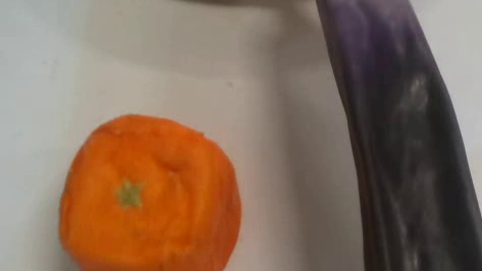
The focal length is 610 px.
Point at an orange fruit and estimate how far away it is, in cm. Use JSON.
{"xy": [149, 220], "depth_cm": 19.4}
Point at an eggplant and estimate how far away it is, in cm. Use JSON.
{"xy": [418, 232], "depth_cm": 16.9}
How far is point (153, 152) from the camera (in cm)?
19.8
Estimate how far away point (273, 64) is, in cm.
26.0
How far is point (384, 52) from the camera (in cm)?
18.7
